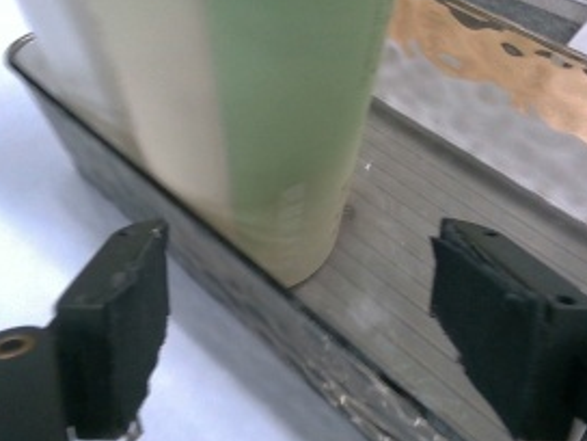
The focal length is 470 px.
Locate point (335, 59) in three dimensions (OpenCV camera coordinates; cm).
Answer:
(0.9, -3.6, 10.7)

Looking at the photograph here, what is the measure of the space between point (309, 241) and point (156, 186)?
0.199 feet

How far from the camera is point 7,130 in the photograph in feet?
0.847

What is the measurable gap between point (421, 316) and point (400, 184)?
7.0cm

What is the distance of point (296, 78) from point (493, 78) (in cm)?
14.8

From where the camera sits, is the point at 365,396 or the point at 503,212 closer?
the point at 365,396

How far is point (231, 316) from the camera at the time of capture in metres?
0.208

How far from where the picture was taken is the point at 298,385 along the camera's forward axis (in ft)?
0.636

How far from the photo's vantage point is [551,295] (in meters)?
0.072

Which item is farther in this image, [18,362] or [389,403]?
[389,403]

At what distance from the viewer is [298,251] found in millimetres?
179

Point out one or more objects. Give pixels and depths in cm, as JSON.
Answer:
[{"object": "tray", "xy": [411, 202], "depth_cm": 24.0}, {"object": "green bottle", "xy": [290, 96], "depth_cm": 11.0}]

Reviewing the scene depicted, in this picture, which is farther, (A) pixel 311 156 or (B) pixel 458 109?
(B) pixel 458 109

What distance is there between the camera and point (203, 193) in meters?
0.141

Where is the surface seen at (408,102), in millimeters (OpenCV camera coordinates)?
(63, -65, 263)

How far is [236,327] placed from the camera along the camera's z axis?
0.674 feet

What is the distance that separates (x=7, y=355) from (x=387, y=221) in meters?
0.194

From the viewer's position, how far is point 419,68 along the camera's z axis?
0.243 m
